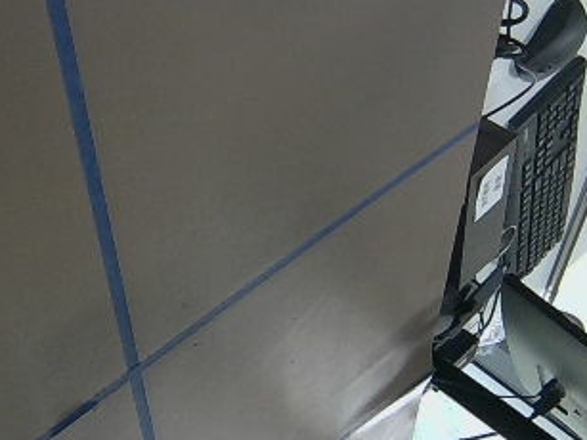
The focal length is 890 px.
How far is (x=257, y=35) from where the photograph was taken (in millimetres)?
536

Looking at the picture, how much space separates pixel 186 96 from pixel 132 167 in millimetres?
52

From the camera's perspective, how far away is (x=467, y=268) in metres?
1.16

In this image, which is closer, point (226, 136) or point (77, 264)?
point (77, 264)

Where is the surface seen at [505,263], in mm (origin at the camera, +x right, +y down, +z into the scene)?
(318, 65, 1409)

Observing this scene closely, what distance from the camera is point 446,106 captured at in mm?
769

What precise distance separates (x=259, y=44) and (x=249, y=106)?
0.04 metres

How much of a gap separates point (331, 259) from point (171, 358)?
0.582 feet

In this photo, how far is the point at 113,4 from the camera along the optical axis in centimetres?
43.8

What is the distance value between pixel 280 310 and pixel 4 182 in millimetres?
352

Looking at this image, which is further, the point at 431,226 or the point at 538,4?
the point at 538,4

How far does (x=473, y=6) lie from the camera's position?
27.96 inches

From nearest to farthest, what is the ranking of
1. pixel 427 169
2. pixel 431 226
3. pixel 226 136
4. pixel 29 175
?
pixel 29 175 < pixel 226 136 < pixel 427 169 < pixel 431 226

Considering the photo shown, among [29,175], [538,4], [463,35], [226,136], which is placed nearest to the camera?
[29,175]

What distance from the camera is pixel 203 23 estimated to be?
0.50 metres

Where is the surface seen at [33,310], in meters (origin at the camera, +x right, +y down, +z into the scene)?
(-0.157, 0.055, 0.523)

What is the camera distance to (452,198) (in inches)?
34.94

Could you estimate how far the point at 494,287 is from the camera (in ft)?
4.27

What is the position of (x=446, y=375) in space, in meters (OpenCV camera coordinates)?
(0.207, 0.215, 1.267)

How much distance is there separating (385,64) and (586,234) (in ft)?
3.80

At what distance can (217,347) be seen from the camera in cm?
71.4

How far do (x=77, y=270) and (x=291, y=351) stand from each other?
329 mm
